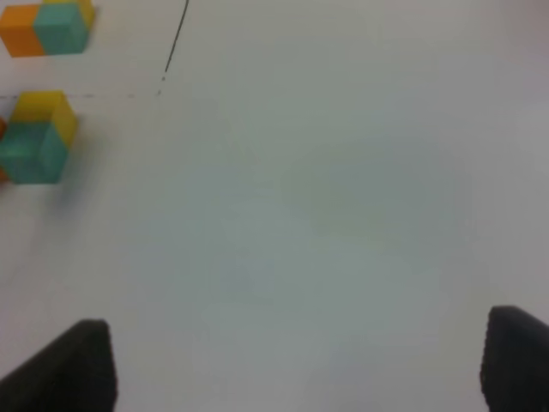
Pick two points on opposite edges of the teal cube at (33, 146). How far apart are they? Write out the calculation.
Physical size: about 4.9 cm
Edges: (33, 123), (33, 183)
Size in pixels = 183 - 123 = 60 px
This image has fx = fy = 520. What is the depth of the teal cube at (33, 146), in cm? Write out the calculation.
Distance = focal length * physical size / size in pixels = 520 * 4.9 / 60 = 42.5 cm
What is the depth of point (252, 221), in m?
0.398
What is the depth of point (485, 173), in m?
0.413
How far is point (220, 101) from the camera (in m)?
0.485
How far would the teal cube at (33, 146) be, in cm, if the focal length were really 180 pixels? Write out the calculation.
Distance = focal length * physical size / size in pixels = 180 * 4.9 / 60 = 14.7 cm
